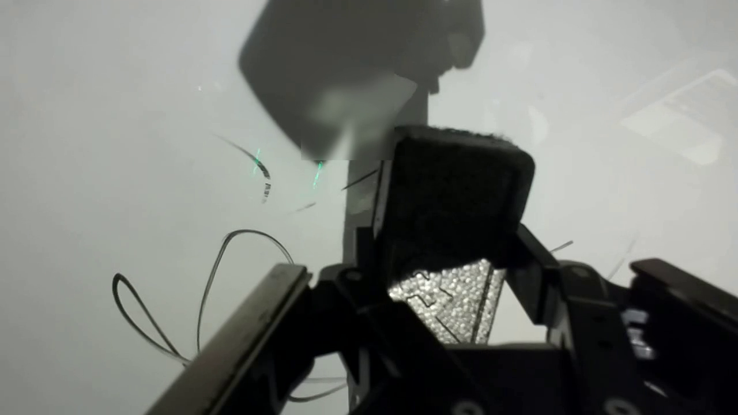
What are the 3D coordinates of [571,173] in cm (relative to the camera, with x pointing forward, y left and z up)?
(31.3, -15.1, 2.5)

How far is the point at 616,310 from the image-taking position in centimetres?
9.9

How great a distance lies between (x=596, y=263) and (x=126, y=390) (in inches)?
12.84

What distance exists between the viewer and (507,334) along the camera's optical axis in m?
0.307

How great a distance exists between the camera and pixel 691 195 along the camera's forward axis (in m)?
0.329

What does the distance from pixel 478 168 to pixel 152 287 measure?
205 mm

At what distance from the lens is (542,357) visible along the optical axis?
0.093 meters

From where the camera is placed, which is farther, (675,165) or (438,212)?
(675,165)

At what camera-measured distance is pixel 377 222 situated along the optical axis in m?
0.162

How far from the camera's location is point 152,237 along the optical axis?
0.253 meters

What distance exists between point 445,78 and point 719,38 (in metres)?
0.205

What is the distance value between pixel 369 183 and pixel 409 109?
0.058 m

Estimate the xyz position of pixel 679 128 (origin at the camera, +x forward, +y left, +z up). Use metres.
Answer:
(0.323, -0.237, 0.061)

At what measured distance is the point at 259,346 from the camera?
0.092 metres

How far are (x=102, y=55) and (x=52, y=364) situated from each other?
7.15 inches

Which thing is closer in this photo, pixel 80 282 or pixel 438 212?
pixel 438 212

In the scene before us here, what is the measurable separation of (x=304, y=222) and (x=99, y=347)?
5.42 inches

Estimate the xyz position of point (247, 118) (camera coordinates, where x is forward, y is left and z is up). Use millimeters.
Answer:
(270, 77, 57)

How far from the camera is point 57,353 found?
9.48 inches

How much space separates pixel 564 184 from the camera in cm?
31.2
